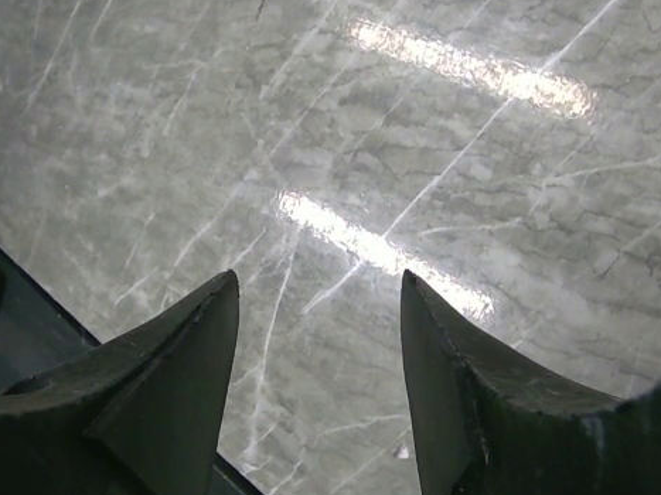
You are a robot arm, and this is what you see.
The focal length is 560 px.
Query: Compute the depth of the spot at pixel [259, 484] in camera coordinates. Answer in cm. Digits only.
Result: 31.0
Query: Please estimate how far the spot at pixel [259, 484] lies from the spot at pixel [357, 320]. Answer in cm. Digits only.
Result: 11.4
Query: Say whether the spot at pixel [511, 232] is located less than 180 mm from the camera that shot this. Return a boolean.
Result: False
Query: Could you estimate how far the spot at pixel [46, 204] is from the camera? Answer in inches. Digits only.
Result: 16.3
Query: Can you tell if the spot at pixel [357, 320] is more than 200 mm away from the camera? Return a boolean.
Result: True
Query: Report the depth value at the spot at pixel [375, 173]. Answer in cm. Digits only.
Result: 26.5
